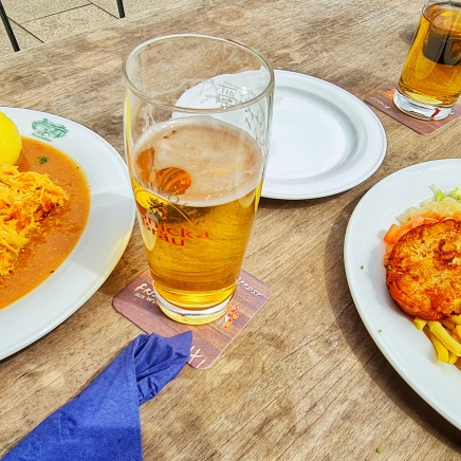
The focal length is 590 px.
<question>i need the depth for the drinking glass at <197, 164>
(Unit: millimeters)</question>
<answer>333 mm</answer>
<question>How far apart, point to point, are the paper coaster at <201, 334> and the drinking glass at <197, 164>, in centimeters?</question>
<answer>12.7 cm</answer>
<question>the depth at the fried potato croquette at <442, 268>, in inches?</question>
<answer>15.4 in</answer>
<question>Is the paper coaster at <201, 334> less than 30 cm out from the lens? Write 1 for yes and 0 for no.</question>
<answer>0</answer>
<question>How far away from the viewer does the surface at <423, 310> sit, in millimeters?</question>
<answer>385 mm</answer>
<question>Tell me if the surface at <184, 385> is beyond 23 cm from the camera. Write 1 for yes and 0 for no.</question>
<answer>1</answer>
